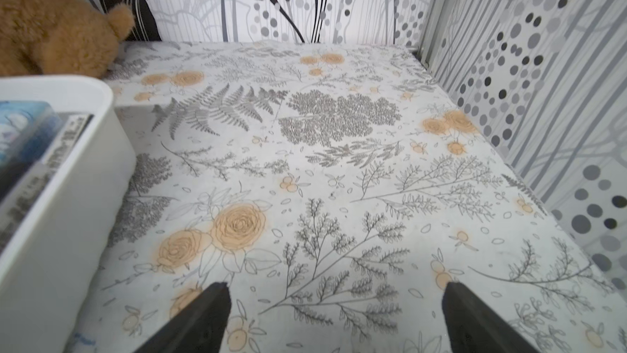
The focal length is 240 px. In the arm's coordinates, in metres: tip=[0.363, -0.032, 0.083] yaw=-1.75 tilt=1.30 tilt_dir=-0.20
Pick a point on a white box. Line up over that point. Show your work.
White box: at (57, 253)
Where the gripper would land: (329, 343)
Offset right in the picture ~ -0.140 m
Offset up in the picture ~ 0.022 m
Picture right, in the arm's axes = (cos(yaw), sin(yaw)) = (cos(-1.75), sin(-1.75)) = (-0.178, -0.984)
Picture up, in the arm's axes = (-sin(yaw), cos(yaw)) = (0.984, -0.178)
Move = offset right * picture right + offset up * picture up = -0.140 * (-0.178, -0.984) + 0.022 * (0.984, -0.178) = (0.047, 0.134) m
New position = tip + move = (0.363, -0.032) + (0.047, 0.134) = (0.410, 0.102) m
Distance to move = sqrt(0.047**2 + 0.134**2) = 0.142 m
Lined up already (within 0.02 m)? 0.142 >= 0.02, so no
